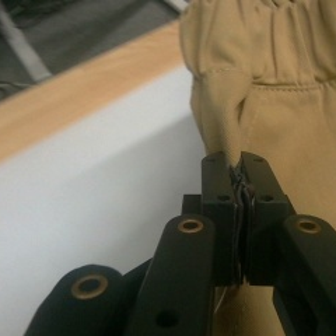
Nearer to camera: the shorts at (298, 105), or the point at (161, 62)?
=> the shorts at (298, 105)
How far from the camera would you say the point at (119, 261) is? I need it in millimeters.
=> roughly 198 millimeters
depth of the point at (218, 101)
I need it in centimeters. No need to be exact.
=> roughly 14 centimeters
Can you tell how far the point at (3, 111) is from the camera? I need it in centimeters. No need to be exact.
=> roughly 32 centimeters
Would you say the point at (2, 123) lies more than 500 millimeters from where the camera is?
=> no
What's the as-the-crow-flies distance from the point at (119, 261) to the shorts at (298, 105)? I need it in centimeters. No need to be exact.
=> roughly 16 centimeters
